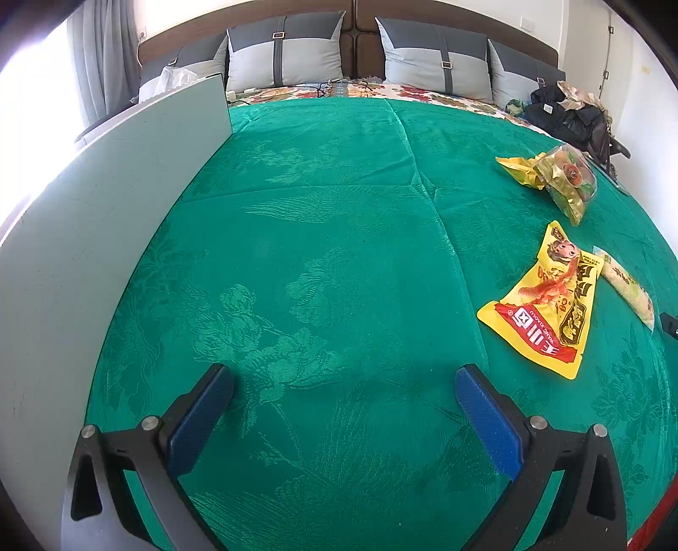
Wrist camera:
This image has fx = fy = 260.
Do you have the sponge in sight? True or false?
false
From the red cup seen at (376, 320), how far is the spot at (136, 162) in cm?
not in frame
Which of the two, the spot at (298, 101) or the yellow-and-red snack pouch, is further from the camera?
the spot at (298, 101)
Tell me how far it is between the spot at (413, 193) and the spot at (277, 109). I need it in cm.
roughly 34.9 centimeters
